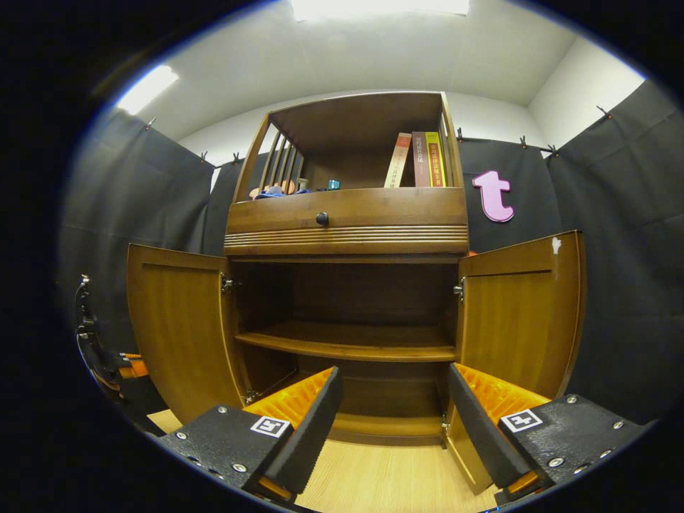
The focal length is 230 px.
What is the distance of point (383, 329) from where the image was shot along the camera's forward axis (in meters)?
0.70

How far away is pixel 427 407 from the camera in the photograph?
1.792 feet

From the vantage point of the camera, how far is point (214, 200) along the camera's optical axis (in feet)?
3.33

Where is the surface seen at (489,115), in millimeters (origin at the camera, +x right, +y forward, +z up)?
(1377, 1531, 1680)

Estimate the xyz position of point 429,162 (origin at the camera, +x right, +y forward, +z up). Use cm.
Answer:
(24.5, 58.2, 31.9)

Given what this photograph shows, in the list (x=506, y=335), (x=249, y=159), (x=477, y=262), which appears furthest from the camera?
(x=249, y=159)

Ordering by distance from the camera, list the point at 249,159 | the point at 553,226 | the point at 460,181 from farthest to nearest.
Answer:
the point at 553,226, the point at 249,159, the point at 460,181

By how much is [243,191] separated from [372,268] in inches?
21.94

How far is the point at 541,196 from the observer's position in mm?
778

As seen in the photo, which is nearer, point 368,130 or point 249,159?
point 249,159

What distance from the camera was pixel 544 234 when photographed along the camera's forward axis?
74.5cm

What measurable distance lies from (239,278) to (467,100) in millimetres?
2754

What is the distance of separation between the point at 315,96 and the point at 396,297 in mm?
2390

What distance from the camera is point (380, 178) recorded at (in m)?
0.87

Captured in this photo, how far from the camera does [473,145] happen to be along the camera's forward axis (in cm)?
94.6

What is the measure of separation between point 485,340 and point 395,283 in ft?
1.86

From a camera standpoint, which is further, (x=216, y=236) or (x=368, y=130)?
(x=216, y=236)

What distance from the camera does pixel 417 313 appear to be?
803 mm

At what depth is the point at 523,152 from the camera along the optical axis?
2.802 ft

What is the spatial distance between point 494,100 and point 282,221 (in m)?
2.84

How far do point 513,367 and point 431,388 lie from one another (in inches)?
26.18

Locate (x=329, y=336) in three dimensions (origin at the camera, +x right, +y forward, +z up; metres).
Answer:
(-0.044, 0.631, -0.263)

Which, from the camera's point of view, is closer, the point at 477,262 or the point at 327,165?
the point at 477,262
